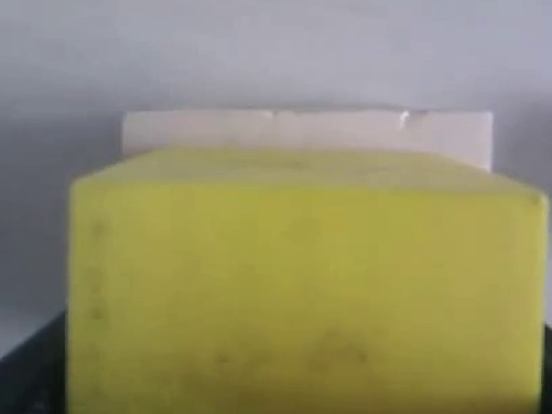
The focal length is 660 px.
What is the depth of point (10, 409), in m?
0.076
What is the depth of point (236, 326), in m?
0.082
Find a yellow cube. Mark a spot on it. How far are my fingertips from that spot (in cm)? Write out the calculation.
Where the fingertips would meet: at (309, 337), depth ≈ 12.0 cm
Yellow cube: at (307, 330), depth ≈ 8.3 cm
Ahead = object depth - fingertip depth = 8.3 - 12.0 = -3.7 cm
Right of the fingertips ≈ -0.1 cm
Down from the fingertips ≈ -1.1 cm
Straight-line distance = sqrt(ahead^2 + right^2 + down^2) = sqrt((-3.7)^2 + (-0.1)^2 + (-1.1)^2) = 3.9 cm
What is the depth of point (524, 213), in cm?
8.3
